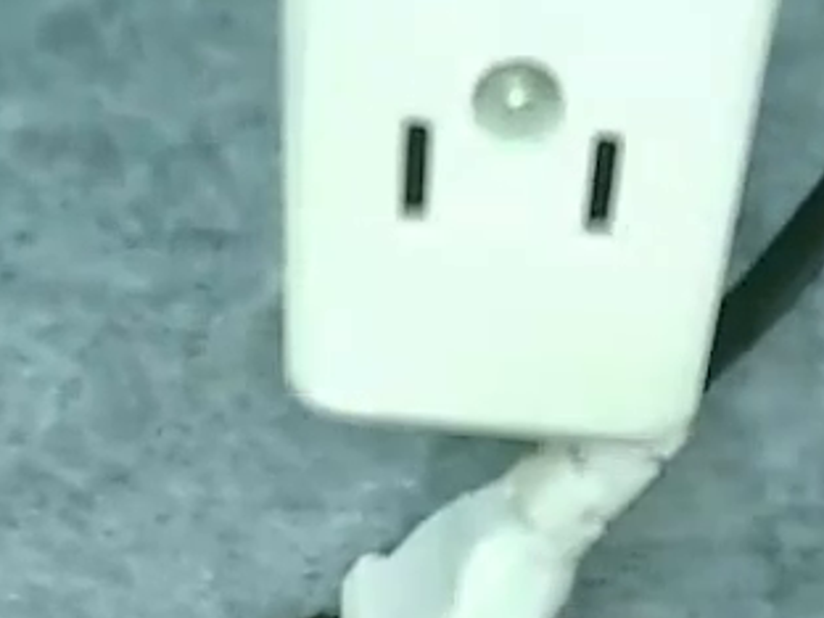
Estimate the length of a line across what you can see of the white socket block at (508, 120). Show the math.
Actual span: about 3.0 cm
Edge pixels: (283, 120), (754, 120)
Apparent span = 754 - 283 = 471 px
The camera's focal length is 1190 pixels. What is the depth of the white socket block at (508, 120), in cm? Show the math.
Depth = focal length * actual span / apparent span = 1190 * 3.0 / 471 = 7.6 cm
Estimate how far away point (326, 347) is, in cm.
8.2
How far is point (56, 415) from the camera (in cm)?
11.6
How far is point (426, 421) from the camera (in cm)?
8.6
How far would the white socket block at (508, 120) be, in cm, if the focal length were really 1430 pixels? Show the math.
Depth = focal length * actual span / apparent span = 1430 * 3.0 / 471 = 9.1 cm
